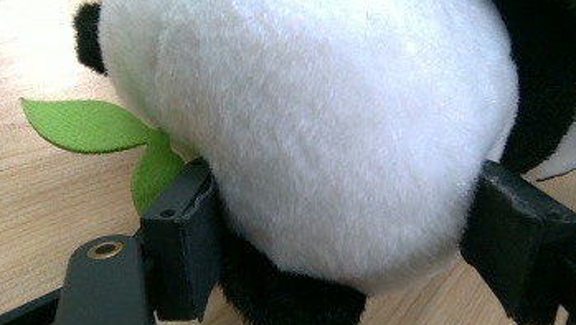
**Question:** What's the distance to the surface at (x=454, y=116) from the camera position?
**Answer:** Depth: 3.0in.

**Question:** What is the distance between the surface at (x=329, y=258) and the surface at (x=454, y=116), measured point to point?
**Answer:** I'd say 1.6in.

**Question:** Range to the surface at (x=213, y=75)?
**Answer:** Somewhere near 3.0in.

